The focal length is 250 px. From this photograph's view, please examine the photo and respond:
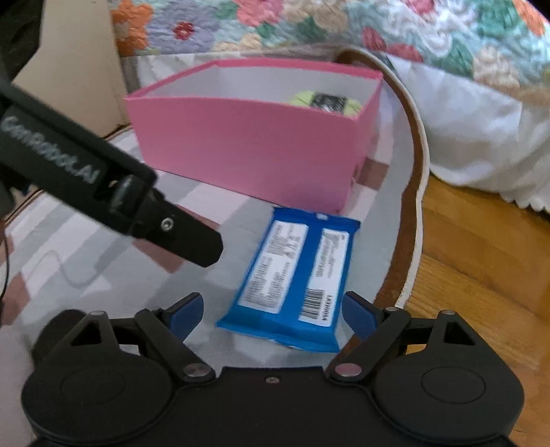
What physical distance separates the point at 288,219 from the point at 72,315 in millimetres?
230

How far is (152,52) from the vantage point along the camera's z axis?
40.9 cm

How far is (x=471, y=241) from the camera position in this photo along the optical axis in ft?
0.760

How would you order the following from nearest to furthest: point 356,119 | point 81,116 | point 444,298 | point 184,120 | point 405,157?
point 356,119 → point 444,298 → point 184,120 → point 405,157 → point 81,116

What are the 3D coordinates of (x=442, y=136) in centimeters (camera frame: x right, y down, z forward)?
(22.5, -13.4, 26.4)

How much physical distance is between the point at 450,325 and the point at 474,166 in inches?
12.02

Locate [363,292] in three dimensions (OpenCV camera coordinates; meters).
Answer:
(0.075, 0.045, 0.197)

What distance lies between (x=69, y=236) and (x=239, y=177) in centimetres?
22.9

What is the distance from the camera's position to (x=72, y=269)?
21.5 cm

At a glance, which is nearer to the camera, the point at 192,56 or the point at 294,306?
the point at 294,306

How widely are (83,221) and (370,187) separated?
0.362 metres

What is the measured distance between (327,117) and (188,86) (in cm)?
28.4

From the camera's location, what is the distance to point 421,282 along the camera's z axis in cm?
20.3

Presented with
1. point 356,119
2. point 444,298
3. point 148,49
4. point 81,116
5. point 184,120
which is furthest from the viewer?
point 148,49

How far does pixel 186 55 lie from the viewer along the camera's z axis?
416mm

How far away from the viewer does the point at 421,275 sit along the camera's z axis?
0.684ft

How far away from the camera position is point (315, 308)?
0.550 feet

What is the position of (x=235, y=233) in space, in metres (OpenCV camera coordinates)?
(-0.035, -0.004, 0.242)

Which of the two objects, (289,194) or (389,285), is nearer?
(389,285)

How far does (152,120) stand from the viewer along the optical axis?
0.253 metres

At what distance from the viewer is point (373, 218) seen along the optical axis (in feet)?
0.820

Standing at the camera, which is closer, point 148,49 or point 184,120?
point 184,120

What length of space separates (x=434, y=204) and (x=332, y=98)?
0.182 meters
